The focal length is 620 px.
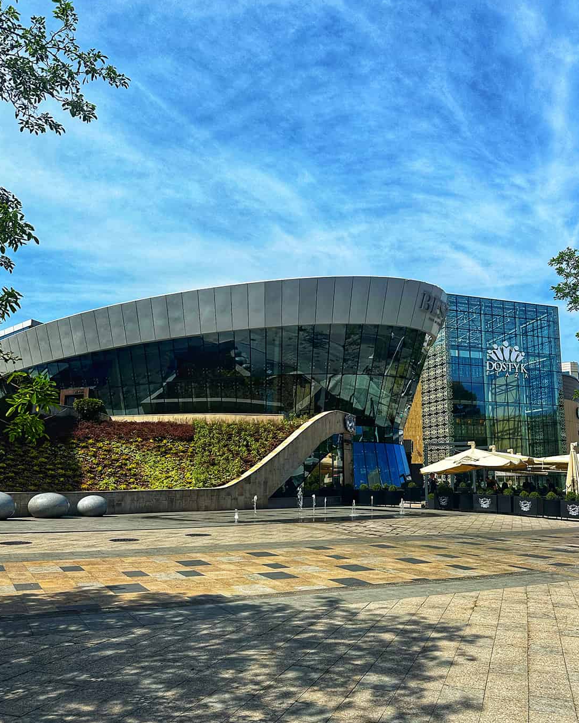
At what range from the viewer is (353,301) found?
40.4 metres

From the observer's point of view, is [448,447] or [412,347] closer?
[412,347]

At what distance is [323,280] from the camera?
40109 mm

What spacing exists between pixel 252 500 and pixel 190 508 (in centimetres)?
344

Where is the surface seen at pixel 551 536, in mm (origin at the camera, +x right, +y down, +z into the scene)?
(8084, 5426, 19120)

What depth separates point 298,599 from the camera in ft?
30.7

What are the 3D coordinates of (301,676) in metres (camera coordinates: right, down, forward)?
(0.12, 2.97, 5.87)

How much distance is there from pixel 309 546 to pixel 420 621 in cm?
793

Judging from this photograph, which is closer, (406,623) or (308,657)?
(308,657)

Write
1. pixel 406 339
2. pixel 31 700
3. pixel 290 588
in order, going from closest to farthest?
1. pixel 31 700
2. pixel 290 588
3. pixel 406 339

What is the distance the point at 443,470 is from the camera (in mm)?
29739

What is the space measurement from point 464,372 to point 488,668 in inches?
2775

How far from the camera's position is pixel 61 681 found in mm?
5669

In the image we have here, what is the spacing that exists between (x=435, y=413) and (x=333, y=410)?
132ft

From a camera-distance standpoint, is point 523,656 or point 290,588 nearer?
point 523,656

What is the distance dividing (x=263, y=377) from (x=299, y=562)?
28804 mm

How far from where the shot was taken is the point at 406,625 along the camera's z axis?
785 cm

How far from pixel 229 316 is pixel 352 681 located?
3618cm

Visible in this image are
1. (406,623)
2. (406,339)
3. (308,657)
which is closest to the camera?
(308,657)

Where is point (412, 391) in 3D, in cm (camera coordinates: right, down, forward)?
(900, 223, 4539)

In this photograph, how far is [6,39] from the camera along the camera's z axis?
682 cm

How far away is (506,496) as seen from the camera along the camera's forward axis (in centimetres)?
2852

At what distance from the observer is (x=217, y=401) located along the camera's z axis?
42142 millimetres
